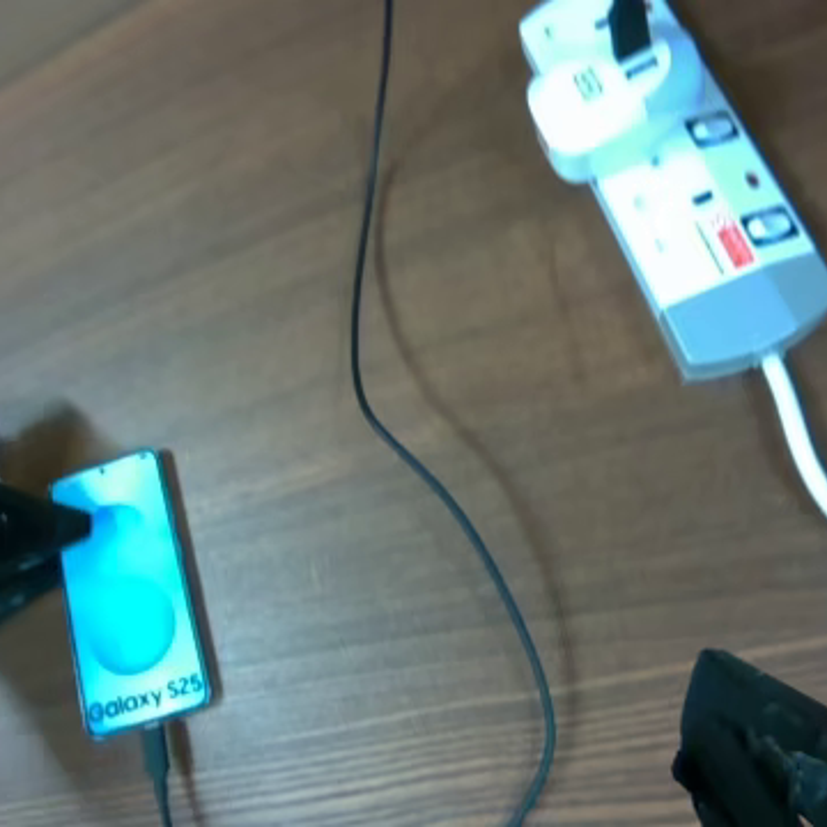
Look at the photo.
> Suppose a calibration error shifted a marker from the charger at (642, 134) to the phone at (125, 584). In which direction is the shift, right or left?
left
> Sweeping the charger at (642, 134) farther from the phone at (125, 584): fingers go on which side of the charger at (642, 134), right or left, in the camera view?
left
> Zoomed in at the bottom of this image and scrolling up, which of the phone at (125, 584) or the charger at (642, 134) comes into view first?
the phone
